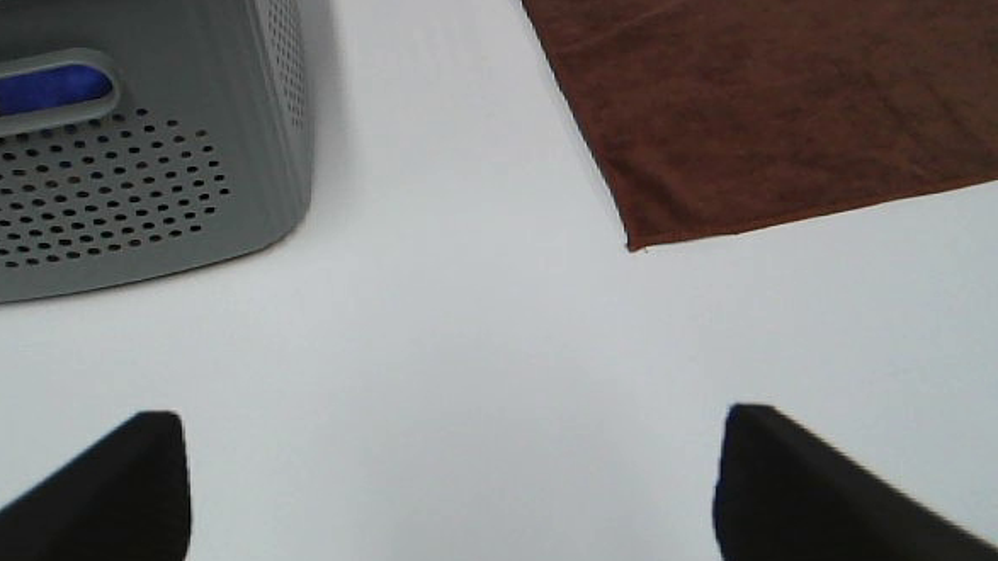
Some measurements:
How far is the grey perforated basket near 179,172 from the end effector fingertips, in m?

about 0.323 m

